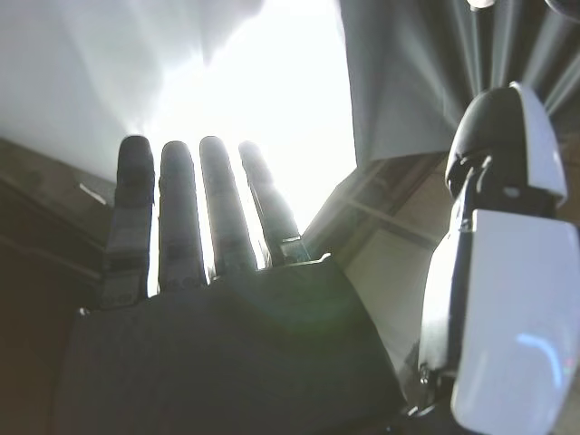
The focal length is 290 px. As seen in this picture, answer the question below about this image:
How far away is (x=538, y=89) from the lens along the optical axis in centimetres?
77.5
